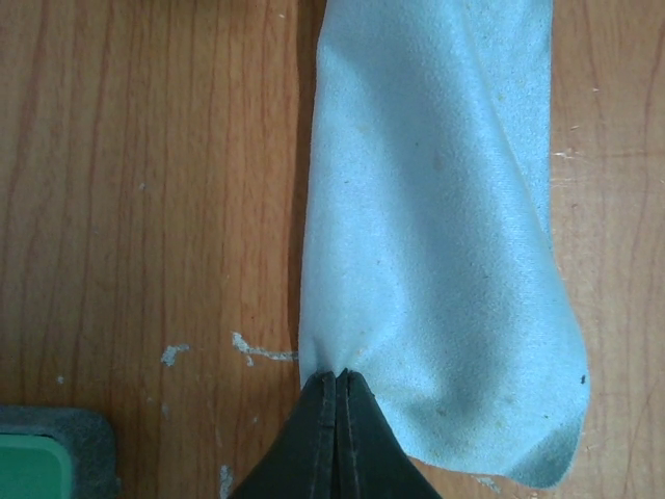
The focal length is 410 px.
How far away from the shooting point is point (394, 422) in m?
0.09

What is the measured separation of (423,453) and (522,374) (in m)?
0.03

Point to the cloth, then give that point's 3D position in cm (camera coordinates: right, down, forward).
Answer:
(436, 230), at (2.4, -0.5, 9.0)

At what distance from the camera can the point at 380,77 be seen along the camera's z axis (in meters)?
0.09

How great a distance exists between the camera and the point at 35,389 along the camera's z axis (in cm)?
10.1

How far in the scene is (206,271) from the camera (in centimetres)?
10.0

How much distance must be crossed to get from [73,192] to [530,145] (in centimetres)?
11.4

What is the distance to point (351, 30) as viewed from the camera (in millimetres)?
93

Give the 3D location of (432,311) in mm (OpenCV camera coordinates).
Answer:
(23, 14, 92)

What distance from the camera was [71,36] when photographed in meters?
0.10

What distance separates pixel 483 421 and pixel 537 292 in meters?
0.03

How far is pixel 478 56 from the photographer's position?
0.09 meters

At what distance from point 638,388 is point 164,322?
0.380 feet

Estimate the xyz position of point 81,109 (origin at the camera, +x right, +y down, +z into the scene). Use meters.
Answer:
(-0.063, -0.036, 0.103)

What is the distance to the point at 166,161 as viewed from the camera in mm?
102
